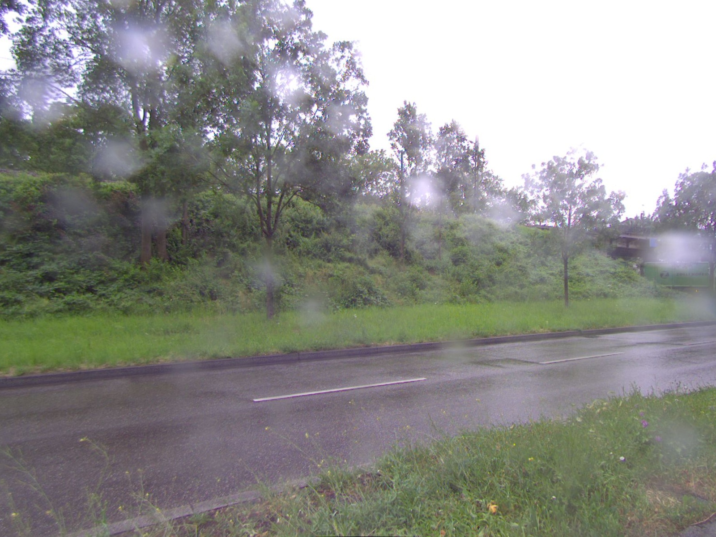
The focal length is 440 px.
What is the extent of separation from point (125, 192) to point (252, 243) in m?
6.95

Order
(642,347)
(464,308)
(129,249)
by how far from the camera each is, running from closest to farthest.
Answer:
(642,347), (464,308), (129,249)

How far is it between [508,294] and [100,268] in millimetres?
18243

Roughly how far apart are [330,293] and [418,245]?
1057cm

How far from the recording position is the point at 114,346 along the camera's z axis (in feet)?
28.4

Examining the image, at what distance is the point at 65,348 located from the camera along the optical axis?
832 centimetres

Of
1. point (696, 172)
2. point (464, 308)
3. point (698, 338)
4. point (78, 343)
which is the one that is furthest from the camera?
point (696, 172)

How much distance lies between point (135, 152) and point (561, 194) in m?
16.3

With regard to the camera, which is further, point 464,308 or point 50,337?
point 464,308

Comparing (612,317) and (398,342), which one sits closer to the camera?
(398,342)

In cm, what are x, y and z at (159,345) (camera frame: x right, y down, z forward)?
(-405, 151, 905)

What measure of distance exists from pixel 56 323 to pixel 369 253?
15.0 m

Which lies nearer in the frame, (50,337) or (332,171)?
(50,337)

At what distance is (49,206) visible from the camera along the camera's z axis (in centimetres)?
1775

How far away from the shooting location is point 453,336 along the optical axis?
11976mm

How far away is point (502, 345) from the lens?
1315 cm

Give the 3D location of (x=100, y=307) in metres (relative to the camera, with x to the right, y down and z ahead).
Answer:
(-7.96, 1.15, 13.76)

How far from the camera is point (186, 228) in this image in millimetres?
19389

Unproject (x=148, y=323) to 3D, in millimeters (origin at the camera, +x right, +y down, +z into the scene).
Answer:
(-5560, 1415, 11807)

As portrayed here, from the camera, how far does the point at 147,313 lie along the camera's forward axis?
44.6 ft

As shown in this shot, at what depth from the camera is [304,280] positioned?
19455 mm

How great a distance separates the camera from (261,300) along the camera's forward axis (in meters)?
16.2

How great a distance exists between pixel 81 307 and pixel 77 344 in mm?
6158
